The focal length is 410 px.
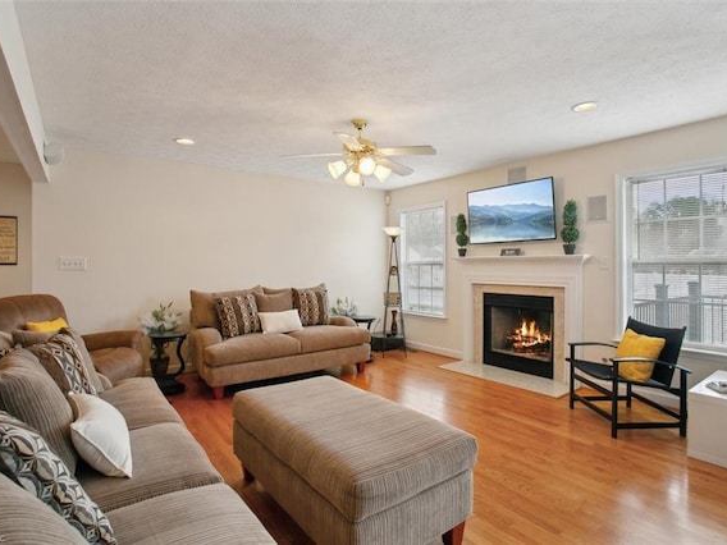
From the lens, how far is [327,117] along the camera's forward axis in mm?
3272

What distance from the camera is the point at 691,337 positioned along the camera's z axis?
346 cm

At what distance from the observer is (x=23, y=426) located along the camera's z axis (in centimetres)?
113

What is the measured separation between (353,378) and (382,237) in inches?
102

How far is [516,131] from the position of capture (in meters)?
3.61

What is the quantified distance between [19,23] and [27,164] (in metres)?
1.85

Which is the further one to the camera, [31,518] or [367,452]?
[367,452]

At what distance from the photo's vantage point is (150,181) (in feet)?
15.2

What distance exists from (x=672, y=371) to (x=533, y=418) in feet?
3.53

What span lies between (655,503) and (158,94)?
3903 millimetres

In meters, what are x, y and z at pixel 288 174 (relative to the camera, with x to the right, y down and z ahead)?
(-0.97, -1.27, 5.38)

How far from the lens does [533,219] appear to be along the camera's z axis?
450 cm

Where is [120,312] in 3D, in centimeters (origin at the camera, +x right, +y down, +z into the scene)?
(-261, 43, 450)

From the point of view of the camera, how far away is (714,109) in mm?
3087

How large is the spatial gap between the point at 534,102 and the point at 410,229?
3.39m

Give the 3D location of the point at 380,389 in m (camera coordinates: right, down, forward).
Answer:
(0.18, 1.19, 4.20)

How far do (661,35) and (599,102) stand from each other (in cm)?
89

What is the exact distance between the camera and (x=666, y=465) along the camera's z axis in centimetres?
258

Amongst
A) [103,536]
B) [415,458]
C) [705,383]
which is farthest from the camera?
[705,383]

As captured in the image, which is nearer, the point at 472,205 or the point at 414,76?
the point at 414,76

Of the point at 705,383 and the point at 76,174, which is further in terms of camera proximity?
the point at 76,174

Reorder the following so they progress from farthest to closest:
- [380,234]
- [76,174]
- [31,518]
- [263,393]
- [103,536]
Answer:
1. [380,234]
2. [76,174]
3. [263,393]
4. [103,536]
5. [31,518]

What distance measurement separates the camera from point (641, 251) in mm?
3768
